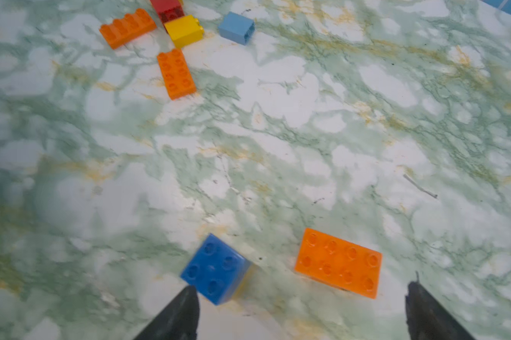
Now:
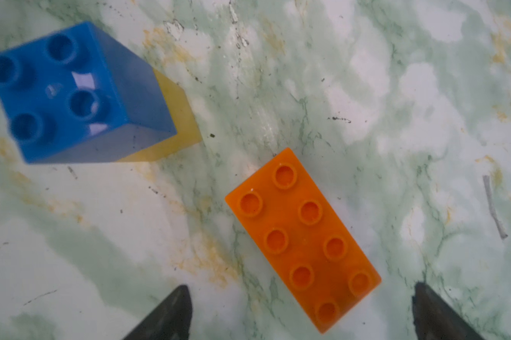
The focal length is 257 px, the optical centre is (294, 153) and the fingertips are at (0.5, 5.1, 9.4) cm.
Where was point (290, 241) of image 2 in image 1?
[332, 266]
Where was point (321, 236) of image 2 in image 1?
[343, 253]
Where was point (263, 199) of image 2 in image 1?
[310, 256]
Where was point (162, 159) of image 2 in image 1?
[241, 292]
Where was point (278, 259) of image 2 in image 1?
[332, 277]
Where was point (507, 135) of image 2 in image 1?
[398, 149]
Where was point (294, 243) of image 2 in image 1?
[334, 266]
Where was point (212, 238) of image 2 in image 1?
[294, 317]
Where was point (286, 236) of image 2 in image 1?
[329, 264]
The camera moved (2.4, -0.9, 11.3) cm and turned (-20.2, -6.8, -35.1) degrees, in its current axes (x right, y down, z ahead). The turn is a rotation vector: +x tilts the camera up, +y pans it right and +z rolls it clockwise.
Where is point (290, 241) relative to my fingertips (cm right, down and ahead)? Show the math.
Same point in image 1: (332, 266)
Lens distortion: small, but non-square pixels can throw off triangulation
Depth ≈ 10.2 cm
Right of the camera ≈ -0.2 cm
Down from the camera ≈ 3.3 cm
From the fingertips = (right, down, depth) − fingertips = (-0.2, 3.3, 10.2) − (0.5, 5.1, 9.4) = (-0.7, -1.8, 0.8) cm
Is that point where the fingertips would close? maybe
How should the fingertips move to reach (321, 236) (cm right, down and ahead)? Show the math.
Same point in image 1: (343, 253)
Lens distortion: small, but non-square pixels can throw off triangulation
Depth ≈ 10.3 cm
Right of the camera ≈ 1.1 cm
Down from the camera ≈ 3.1 cm
From the fingertips = (right, down, depth) − fingertips = (1.1, 3.1, 10.3) − (0.5, 5.1, 9.4) = (0.6, -2.0, 0.9) cm
Is that point where the fingertips would close? no
